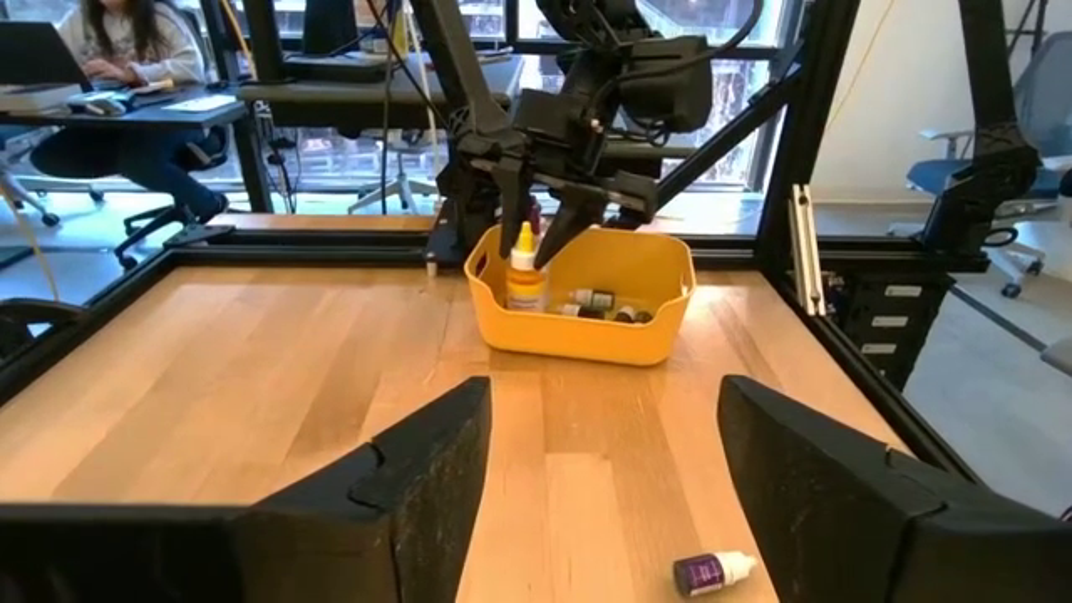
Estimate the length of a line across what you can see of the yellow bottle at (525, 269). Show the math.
True size ≈ 7.9 cm
Edge pixels: (525, 221), (525, 310)
Size in the image = 310 - 221 = 89 px
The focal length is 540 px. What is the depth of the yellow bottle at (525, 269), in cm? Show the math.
Depth = focal length × true size / size in the image = 540 × 7.9 / 89 = 47.9 cm
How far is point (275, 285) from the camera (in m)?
0.601
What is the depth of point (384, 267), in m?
0.651
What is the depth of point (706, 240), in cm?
69.9
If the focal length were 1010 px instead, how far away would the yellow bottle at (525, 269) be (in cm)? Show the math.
Depth = focal length × true size / size in the image = 1010 × 7.9 / 89 = 89.7 cm
